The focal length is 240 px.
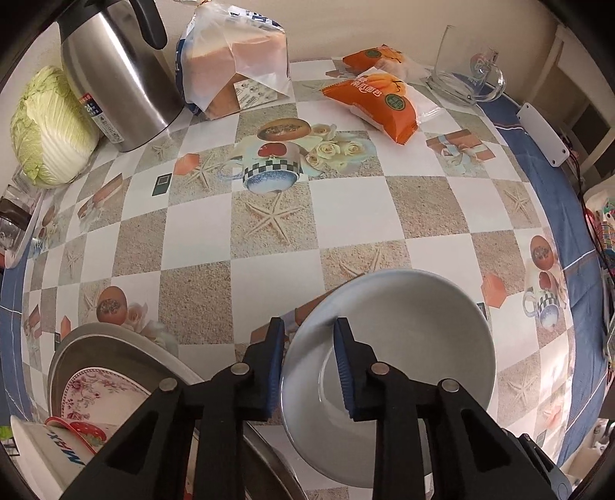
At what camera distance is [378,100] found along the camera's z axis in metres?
0.176

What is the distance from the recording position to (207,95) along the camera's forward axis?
0.180m

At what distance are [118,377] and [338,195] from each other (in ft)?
0.664

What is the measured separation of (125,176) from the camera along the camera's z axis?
211 mm

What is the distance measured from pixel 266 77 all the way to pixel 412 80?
20.9cm

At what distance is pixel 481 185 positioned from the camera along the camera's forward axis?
18.3 cm

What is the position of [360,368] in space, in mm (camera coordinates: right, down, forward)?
(20, 38, 80)

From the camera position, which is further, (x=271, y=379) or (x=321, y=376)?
(x=321, y=376)

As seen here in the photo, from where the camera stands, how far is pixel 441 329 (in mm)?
111

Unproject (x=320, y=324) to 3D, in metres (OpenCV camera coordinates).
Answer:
(0.006, 0.027, 0.104)

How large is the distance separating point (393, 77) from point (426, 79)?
135mm

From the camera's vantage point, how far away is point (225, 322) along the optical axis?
15.7cm

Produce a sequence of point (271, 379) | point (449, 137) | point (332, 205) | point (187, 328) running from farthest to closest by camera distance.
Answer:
point (449, 137) > point (332, 205) > point (187, 328) > point (271, 379)

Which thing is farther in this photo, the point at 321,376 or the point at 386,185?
the point at 386,185

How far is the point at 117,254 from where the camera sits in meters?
0.179

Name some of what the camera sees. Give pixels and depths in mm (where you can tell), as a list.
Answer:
- steel basin (115,339): 96 mm
- pink floral plate (96,389)
- cabbage (50,127)
- bread bag (235,65)
- plain white bowl (415,346): 119 mm
- steel thermos (112,69)

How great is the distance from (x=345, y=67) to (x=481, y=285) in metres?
0.335

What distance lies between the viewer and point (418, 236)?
0.170 metres
